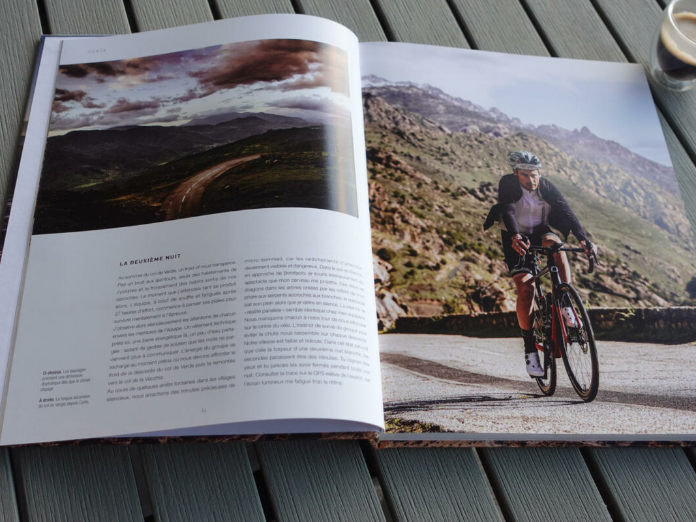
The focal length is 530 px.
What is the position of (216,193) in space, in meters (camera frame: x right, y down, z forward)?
(-0.11, -0.06, 0.45)

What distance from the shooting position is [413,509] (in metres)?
0.39

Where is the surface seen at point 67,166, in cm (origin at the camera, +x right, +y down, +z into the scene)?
(-25, -8, 47)

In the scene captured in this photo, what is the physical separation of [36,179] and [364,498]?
1.28ft

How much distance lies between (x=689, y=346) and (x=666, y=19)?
0.33 m

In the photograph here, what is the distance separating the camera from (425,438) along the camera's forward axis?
40cm

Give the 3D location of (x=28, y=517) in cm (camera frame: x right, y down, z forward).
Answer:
(-23, 18, 38)

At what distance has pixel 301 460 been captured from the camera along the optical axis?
0.40 meters

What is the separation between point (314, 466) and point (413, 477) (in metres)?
0.07

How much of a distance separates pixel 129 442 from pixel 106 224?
18cm

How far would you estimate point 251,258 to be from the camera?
0.42m

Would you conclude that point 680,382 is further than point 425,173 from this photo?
No

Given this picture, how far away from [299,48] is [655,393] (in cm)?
43

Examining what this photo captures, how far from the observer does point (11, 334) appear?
418 millimetres

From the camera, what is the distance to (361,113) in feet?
1.64

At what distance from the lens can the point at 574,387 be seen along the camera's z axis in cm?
42

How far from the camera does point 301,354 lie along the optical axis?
383 millimetres

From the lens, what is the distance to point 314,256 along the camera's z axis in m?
0.42

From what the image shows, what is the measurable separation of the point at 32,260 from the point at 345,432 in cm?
29

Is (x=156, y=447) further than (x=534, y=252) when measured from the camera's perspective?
No

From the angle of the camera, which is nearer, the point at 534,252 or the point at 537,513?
the point at 537,513
